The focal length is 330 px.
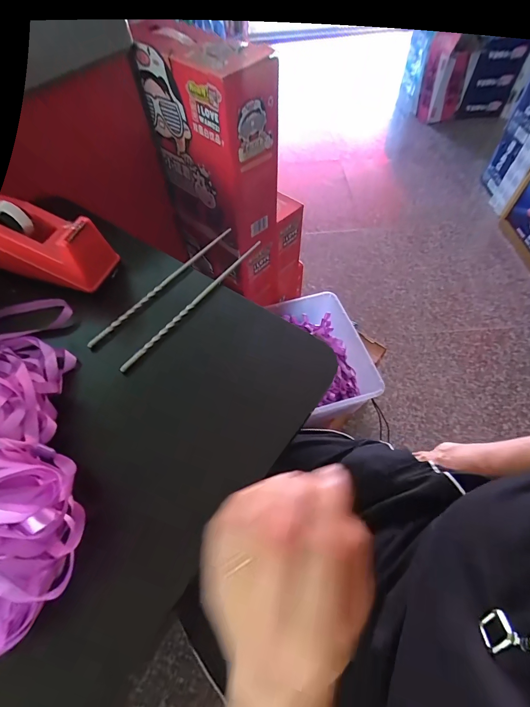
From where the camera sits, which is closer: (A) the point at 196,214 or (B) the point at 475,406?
(A) the point at 196,214

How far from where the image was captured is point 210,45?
471 millimetres

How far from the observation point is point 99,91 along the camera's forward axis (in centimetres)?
57.1

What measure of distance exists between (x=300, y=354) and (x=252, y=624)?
227 mm

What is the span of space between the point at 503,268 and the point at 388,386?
977 mm

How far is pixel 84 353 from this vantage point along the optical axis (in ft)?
1.11

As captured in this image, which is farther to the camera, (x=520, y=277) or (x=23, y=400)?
(x=520, y=277)

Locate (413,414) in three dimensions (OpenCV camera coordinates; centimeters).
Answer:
(50.2, 20.6, 111.4)

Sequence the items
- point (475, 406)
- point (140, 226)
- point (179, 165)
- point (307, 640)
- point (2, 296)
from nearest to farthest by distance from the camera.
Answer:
point (307, 640), point (2, 296), point (179, 165), point (140, 226), point (475, 406)

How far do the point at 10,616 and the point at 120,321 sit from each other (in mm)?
244

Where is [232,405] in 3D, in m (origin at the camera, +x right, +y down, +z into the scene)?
(-0.035, 0.055, 0.349)

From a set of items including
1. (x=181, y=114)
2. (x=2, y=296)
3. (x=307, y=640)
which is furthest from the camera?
(x=181, y=114)

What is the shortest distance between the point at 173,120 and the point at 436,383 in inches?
43.82

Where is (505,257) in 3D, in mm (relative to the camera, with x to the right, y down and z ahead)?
(1172, -468, 1608)

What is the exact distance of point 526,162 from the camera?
1.66 meters

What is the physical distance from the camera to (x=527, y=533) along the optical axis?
20.8cm

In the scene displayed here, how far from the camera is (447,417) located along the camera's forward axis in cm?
110.9

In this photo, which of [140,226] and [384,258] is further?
[384,258]

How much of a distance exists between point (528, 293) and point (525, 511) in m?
1.66

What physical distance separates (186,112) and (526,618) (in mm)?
673

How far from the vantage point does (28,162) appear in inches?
29.65

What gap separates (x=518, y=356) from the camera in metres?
1.28

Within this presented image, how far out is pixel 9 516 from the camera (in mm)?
200
